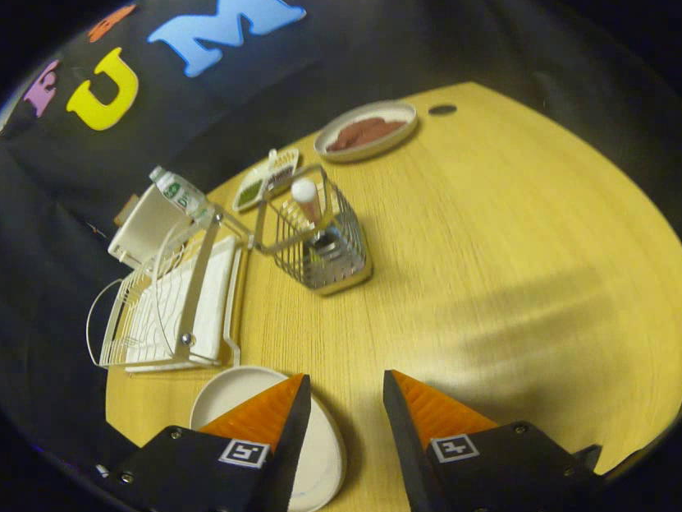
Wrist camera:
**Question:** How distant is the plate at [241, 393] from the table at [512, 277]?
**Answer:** approx 28.9 cm

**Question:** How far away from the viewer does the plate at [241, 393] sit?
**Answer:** Roughly 23.6 cm from the viewpoint.

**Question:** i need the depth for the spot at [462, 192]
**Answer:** Maybe 26.6 cm.

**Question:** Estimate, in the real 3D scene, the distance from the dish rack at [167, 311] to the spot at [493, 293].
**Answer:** About 51.8 cm, straight-line.

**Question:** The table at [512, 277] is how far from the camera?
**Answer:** It's about 18.3 cm away.

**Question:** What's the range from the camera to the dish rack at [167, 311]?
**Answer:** 42.6 cm or so.

